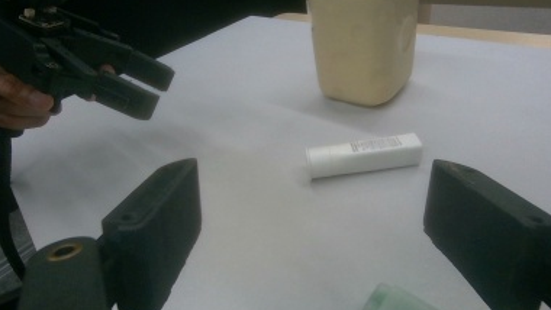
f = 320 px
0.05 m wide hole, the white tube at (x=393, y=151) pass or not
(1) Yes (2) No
1
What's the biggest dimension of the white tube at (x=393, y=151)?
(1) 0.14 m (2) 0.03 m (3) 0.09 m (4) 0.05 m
3
